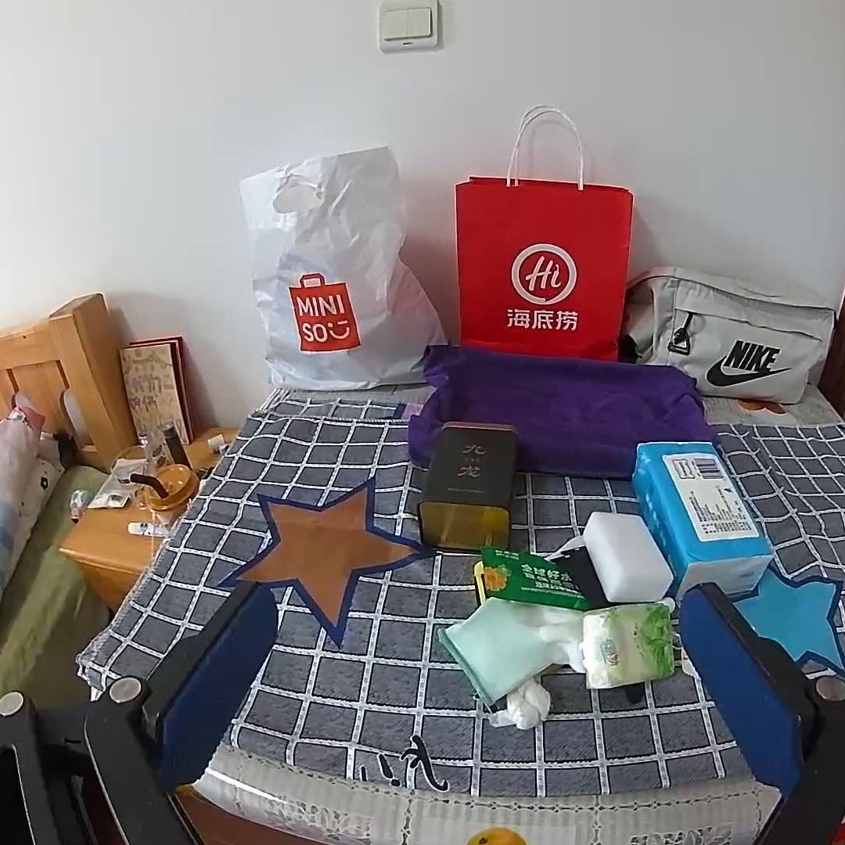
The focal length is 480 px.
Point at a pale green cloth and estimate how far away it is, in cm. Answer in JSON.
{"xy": [492, 649], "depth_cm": 31.5}
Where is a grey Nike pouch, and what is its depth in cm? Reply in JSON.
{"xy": [738, 348], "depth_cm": 61.1}
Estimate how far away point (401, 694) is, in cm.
31.6
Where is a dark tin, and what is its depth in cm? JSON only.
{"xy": [470, 485], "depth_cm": 41.1}
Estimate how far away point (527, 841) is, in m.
0.230
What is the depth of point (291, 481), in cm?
50.0
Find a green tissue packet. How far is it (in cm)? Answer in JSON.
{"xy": [629, 645], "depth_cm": 29.9}
